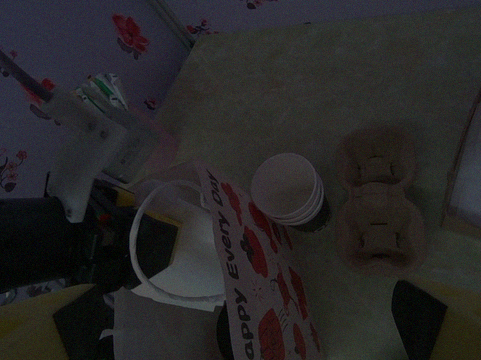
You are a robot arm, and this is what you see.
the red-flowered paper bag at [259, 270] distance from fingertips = 21.2 cm
